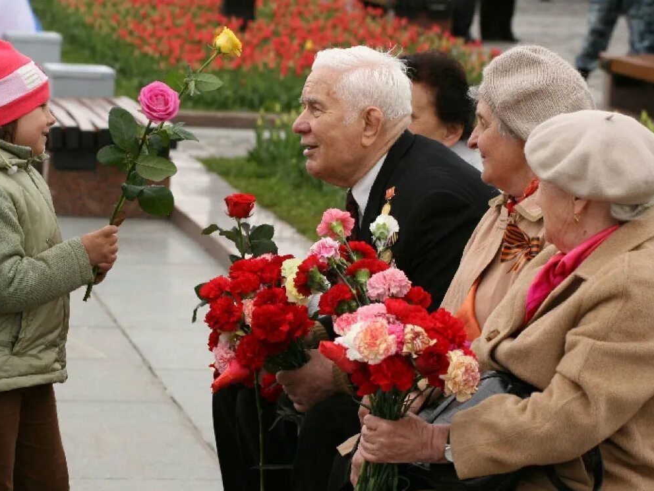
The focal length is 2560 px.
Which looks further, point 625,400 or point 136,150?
point 136,150

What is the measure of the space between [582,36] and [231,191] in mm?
22735

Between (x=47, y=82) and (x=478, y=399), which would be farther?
(x=47, y=82)

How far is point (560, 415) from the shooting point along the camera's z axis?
17.1 feet

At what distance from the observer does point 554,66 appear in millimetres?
6716

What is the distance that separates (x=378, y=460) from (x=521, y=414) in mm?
442

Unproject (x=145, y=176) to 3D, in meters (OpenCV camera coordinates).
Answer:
(-0.49, -0.19, 6.90)

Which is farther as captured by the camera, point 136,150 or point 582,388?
point 136,150

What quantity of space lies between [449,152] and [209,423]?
2.55 metres

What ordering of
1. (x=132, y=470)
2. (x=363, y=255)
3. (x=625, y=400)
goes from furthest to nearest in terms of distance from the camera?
(x=132, y=470) → (x=363, y=255) → (x=625, y=400)

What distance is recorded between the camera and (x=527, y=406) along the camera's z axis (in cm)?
537

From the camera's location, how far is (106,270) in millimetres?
7183

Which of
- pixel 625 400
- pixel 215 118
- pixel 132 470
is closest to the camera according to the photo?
pixel 625 400

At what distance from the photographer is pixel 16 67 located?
6704 mm

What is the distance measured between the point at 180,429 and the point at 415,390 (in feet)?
12.6

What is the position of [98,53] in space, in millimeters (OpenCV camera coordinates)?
(-2362, -1987, 26466)

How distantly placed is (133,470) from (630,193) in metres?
4.03

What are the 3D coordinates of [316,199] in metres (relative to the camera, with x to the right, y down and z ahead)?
(-0.07, -0.29, 16.31)

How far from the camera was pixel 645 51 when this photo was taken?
26025 mm

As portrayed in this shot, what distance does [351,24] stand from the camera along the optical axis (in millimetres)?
27270

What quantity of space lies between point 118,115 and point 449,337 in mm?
1858

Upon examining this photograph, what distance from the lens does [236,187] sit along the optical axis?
17.6 metres

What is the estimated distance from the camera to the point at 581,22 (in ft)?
141
